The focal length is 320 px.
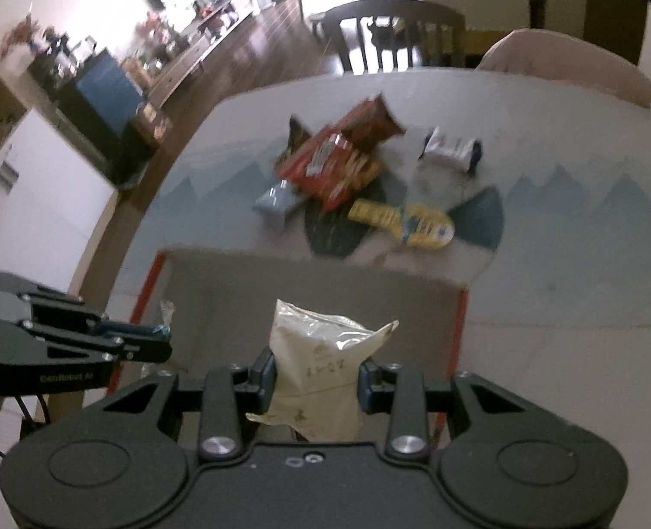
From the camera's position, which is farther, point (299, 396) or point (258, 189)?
point (258, 189)

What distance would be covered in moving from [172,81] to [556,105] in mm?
2687

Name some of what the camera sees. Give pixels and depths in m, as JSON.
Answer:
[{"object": "cream snack pouch", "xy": [322, 364], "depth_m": 0.122}]

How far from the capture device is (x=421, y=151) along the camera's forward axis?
1.288 ft

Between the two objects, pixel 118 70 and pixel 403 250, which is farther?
pixel 118 70

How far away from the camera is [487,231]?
0.32m

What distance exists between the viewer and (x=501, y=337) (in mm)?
264

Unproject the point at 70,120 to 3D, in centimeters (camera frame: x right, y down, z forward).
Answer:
(-163.1, -96.3, 141.5)

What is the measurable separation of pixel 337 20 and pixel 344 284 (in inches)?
37.53

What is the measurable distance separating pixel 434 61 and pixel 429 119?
1.66 metres

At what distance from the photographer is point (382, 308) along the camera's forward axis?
263 millimetres

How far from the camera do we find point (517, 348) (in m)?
0.26

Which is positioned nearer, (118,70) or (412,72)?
(412,72)

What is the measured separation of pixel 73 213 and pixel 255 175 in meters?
1.75

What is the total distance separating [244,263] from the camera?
0.852ft

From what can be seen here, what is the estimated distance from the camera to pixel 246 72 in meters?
2.32

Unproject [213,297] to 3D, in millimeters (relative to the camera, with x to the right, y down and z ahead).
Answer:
(-132, 38, 358)

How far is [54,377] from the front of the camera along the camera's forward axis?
10.3 centimetres
